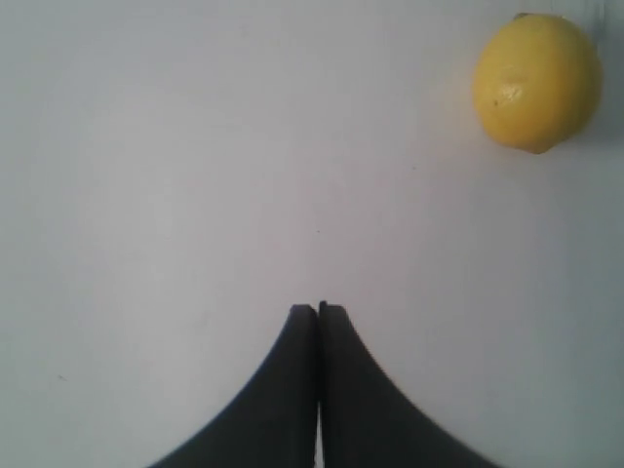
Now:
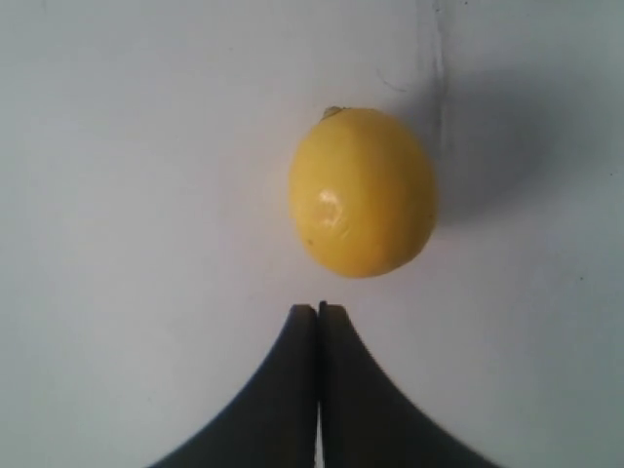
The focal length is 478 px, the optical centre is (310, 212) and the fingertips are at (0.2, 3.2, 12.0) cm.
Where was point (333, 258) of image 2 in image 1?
[514, 121]
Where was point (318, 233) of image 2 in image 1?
[504, 97]
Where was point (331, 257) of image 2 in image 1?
[510, 121]
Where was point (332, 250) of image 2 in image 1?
[516, 111]
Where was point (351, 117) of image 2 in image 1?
[543, 16]
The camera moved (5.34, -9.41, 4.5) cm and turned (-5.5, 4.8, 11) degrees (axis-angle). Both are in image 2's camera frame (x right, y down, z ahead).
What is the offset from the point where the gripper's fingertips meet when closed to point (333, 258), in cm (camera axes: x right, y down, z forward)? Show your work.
Match in image 1: (514, 121)
Lens distortion: small
Corrected for the turn = (514, 121) rotated by (5.5, -4.8, -11) degrees = (448, 42)
Shift in y = 42 - 258 = -216 px
Pixels from centre = 42 - 212 = -170 px
Depth = (focal length · move down - pixels from centre · move ahead) / shift = (478 · (-9.41) - (-170) · 4.5) / (-216) = (-4497.98 - (-765)) / (-216) = -3732.98 / (-216) = 17.3 cm
Right of the camera = (x - centre x) · depth / focal length = (333 - 310) · 17.3 / 478 = 0.8 cm
Down from the camera = (y - centre y) · depth / focal length = (258 - 212) · 17.3 / 478 = 1.7 cm
Offset = (right, down, depth) - fingertips = (0.8, 1.7, 17.3) - (0.2, 3.2, 12.0) = (0.6, -1.5, 5.3) cm
Would closing now pinch that exact spot? no
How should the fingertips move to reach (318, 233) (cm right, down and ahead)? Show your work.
Match in image 1: (504, 97)
Lens distortion: small
Corrected for the turn = (504, 97) rotated by (5.5, -4.8, -11) degrees = (435, 20)
Shift in y = 20 - 233 = -213 px
Pixels from centre = 20 - 212 = -192 px
Depth = (focal length · move down - pixels from centre · move ahead) / shift = (478 · (-9.41) - (-192) · 4.5) / (-213) = (-4497.98 - (-864)) / (-213) = -3633.98 / (-213) = 17.1 cm
Right of the camera = (x - centre x) · depth / focal length = (318 - 310) · 17.1 / 478 = 0.3 cm
Down from the camera = (y - centre y) · depth / focal length = (233 - 212) · 17.1 / 478 = 0.8 cm
Offset = (right, down, depth) - fingertips = (0.3, 0.8, 17.1) - (0.2, 3.2, 12.0) = (0.1, -2.4, 5.1) cm
Would closing now pinch that exact spot? no
